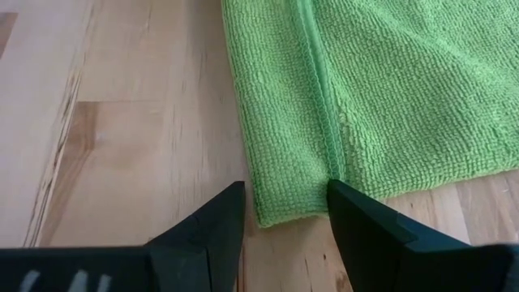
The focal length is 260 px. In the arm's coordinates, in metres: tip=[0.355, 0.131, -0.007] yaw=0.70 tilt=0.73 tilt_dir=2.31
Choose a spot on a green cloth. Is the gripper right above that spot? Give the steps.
Green cloth: pixel (377, 79)
Spot straight below the gripper: (285, 191)
Offset right in the image ≈ 0.046 m
Offset up in the image ≈ 0.053 m
Image right, in the arm's axes = (cos(yaw), sin(yaw)) = (cos(0.70), sin(0.70)) = (0.765, 0.644)
Image up, in the arm's axes = (-sin(yaw), cos(yaw)) = (-0.644, 0.765)
Move = offset right * image right + offset up * image up = 0.046 * (0.765, 0.644) + 0.053 * (-0.644, 0.765) = (0.001, 0.070) m
Target = tip + move = (0.355, 0.131) + (0.001, 0.070) = (0.356, 0.201) m
Length of the move = sqrt(0.001^2 + 0.070^2) = 0.070 m
Lined up (within 0.02 m)? 0.070 >= 0.02, so no
